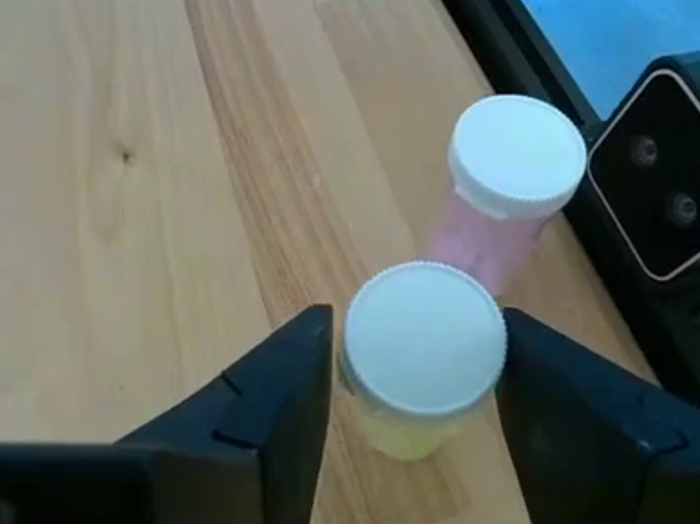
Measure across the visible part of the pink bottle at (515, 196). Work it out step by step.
Actual size ≈ 2.3 cm
Edge pixels: (448, 160), (552, 216)
Apparent size = √((552 - 448)² + (216 - 160)²) = 118 px
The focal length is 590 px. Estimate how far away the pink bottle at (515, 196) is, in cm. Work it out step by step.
Distance = focal length × actual size / apparent size = 590 × 2.3 / 118 = 11.5 cm
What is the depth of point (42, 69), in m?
0.202
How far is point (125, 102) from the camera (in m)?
0.197
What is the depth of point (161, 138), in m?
0.189
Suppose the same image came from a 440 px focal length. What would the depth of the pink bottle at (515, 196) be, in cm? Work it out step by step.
Distance = focal length × actual size / apparent size = 440 × 2.3 / 118 = 8.6 cm
